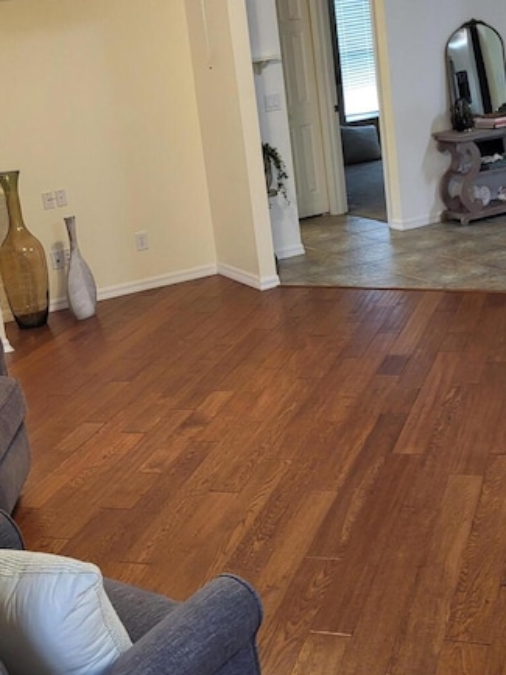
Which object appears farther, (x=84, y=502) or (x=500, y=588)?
(x=84, y=502)

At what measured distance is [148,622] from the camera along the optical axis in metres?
1.98

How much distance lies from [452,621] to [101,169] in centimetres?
446

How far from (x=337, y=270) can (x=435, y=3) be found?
2.33 m

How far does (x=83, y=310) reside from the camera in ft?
20.3

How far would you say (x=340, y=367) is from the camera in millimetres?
4792

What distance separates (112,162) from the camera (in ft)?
21.1

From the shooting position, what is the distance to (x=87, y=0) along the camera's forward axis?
6091 mm

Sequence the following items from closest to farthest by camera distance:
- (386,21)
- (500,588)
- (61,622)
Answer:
(61,622) < (500,588) < (386,21)

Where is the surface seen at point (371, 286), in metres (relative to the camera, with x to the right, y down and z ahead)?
(0.76, -0.33, 6.14)

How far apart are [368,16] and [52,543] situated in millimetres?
8042

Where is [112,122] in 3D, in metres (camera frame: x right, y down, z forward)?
(-0.95, -1.46, 6.36)

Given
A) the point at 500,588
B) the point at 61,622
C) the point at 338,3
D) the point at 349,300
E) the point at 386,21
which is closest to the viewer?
the point at 61,622

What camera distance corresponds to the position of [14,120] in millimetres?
6077

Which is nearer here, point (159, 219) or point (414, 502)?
point (414, 502)

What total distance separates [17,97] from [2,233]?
2.92 ft

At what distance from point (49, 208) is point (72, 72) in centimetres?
92

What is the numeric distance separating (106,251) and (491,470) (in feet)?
12.3

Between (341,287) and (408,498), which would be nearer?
(408,498)

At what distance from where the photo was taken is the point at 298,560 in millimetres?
3104

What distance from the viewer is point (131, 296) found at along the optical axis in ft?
21.7

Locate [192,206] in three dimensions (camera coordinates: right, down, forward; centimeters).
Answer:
(-44, -94, 680)

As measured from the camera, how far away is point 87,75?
6213 mm
